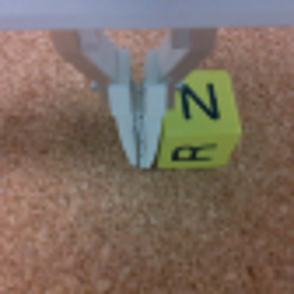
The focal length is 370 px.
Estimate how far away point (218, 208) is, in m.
0.178
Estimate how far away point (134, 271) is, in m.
0.162
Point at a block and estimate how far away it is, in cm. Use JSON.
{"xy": [204, 127], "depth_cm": 18.3}
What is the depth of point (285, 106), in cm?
20.9
